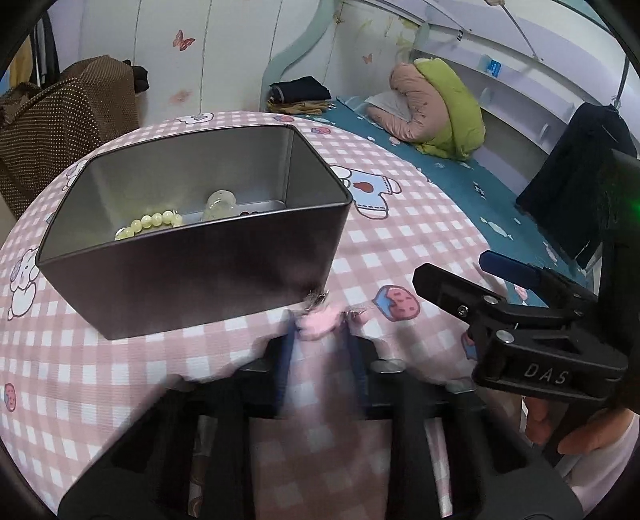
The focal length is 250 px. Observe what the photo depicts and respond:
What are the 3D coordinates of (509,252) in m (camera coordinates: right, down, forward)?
(0.700, -0.018, 0.714)

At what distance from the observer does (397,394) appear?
2.64 inches

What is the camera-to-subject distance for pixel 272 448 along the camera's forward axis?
8.4 cm

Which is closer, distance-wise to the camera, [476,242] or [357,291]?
[357,291]

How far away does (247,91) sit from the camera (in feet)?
3.840

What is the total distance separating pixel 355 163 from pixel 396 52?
1831 mm

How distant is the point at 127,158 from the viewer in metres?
0.111

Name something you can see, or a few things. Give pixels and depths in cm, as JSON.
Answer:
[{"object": "dark metal tin", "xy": [191, 256], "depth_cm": 8.2}, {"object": "metal box", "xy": [191, 276], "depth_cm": 8.9}, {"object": "small pink charm", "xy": [320, 319], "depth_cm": 12.9}]

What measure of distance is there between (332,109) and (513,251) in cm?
126.1

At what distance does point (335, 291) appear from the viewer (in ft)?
0.489

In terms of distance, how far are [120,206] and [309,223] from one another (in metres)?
0.147

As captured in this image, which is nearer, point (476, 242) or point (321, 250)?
point (321, 250)

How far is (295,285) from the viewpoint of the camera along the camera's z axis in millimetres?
125

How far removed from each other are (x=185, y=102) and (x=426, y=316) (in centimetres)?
150.4

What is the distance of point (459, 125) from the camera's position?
3.349ft

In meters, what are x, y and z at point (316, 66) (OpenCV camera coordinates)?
(-0.023, -1.205, 1.210)

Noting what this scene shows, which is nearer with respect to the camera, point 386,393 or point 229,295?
point 386,393

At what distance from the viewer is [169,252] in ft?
0.249
